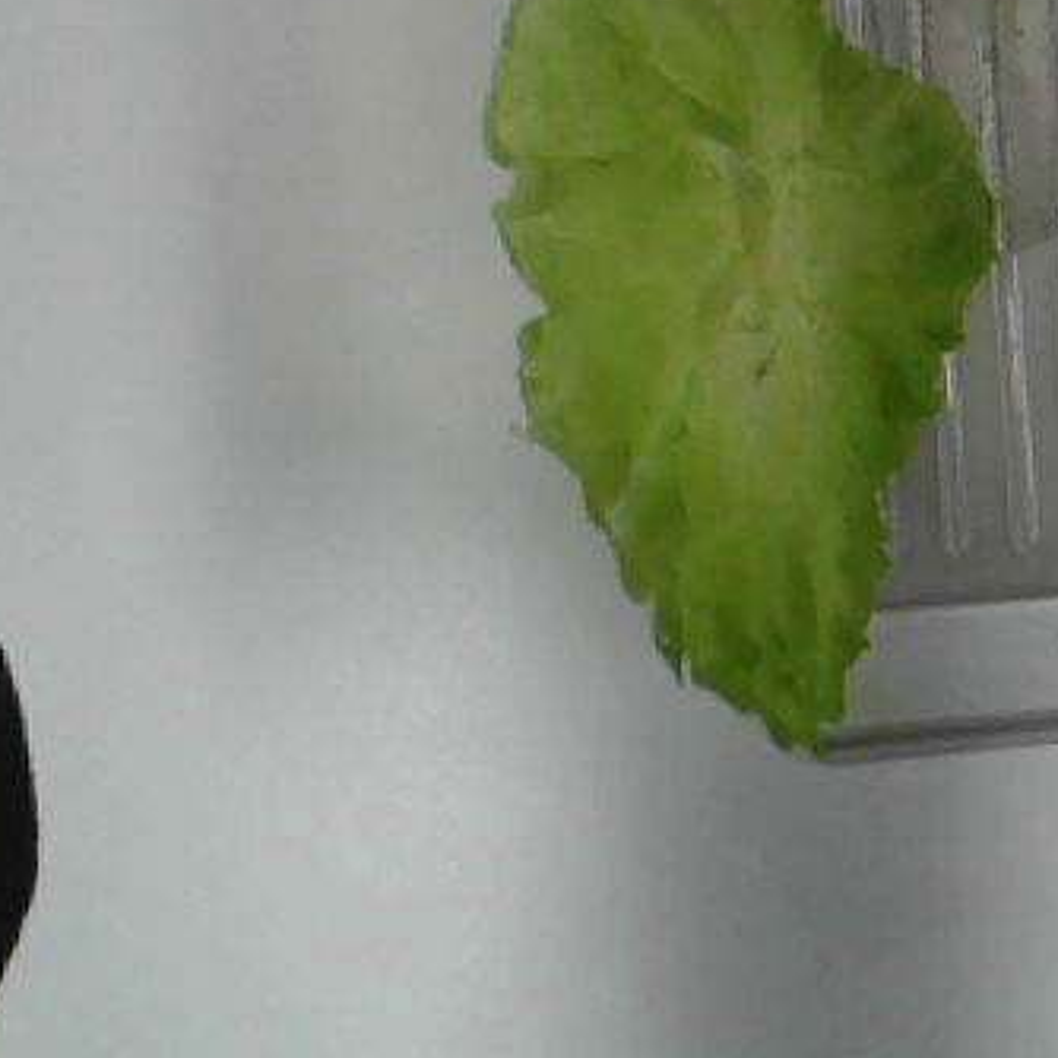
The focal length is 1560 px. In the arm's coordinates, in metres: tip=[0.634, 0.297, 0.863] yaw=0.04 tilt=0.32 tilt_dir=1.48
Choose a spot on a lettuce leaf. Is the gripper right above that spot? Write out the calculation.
Lettuce leaf: at (745, 280)
Where the gripper would land: (633, 624)
Gap right in the image ≈ 0.014 m
Gap up in the image ≈ 0.035 m
Image right, in the arm's axes = (cos(yaw), sin(yaw)) = (cos(0.04), sin(0.04)) = (0.999, 0.040)
Image up, in the arm's axes = (-sin(yaw), cos(yaw)) = (-0.040, 0.999)
Move = gap right * image right + gap up * image up = 0.014 * (0.999, 0.040) + 0.035 * (-0.040, 0.999) = (0.013, 0.036) m
Goal = tip + move = (0.634, 0.297) + (0.013, 0.036) = (0.647, 0.333) m
Distance to move = sqrt(0.013^2 + 0.036^2) = 0.038 m
Lined up (within 0.02 m)? 0.038 >= 0.02, so no
